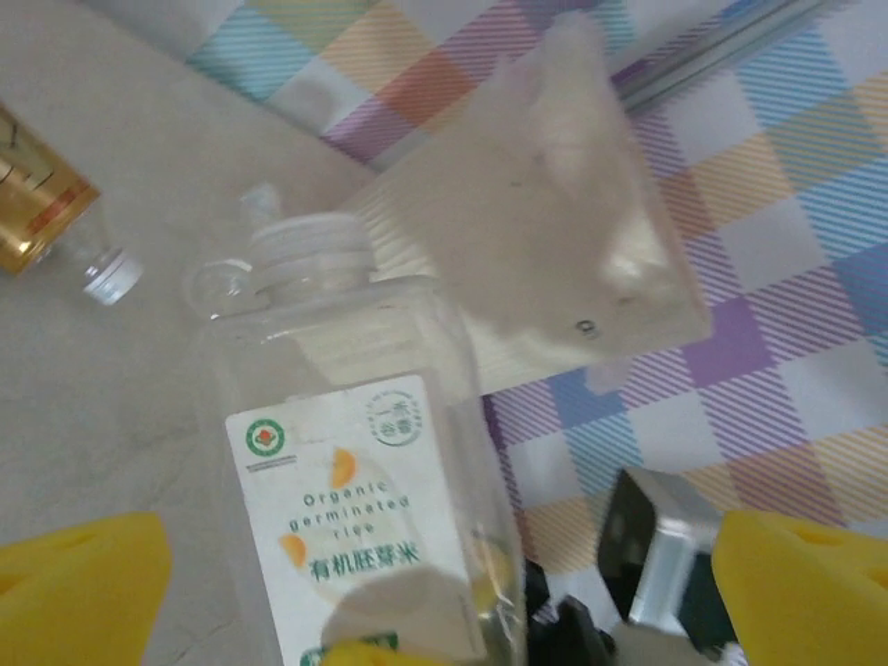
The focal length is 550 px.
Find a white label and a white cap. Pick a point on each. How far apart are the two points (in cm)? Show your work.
White label: at (340, 472), depth ~ 16.0 cm
White cap: at (118, 278), depth ~ 30.8 cm
Offset across the image ~ 16.9 cm
Depth offset = 30.8 - 16.0 = 14.8 cm
Total distance = sqrt(offset across the image**2 + depth offset**2) = sqrt(16.9**2 + 14.8**2) = 22.5 cm
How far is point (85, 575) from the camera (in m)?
0.072
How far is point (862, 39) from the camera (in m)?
0.599
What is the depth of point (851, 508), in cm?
55.9
